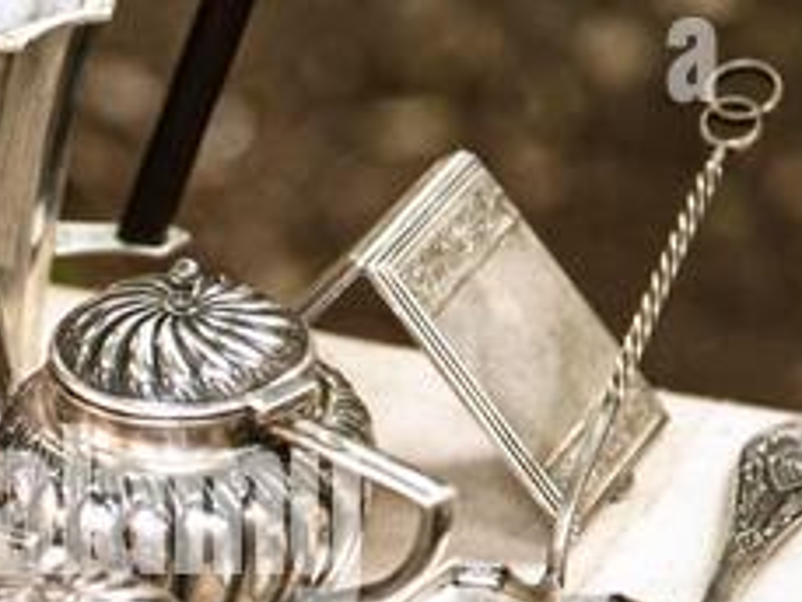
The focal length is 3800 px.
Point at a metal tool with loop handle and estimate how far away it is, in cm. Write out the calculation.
Pixel: (723, 138)
Edge pixels: (548, 579), (758, 61)
Size in pixels = √((758 − 548)² + (579 − 61)²) = 559 px
True size ≈ 19.7 cm
Depth = focal length × true size ÷ size in pixels = 3800 × 19.7 ÷ 559 = 133.9 cm
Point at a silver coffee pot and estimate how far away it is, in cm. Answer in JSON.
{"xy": [183, 442], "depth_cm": 124.4}
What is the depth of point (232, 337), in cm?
125.3
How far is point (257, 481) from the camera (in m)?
1.252
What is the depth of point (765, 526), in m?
1.380
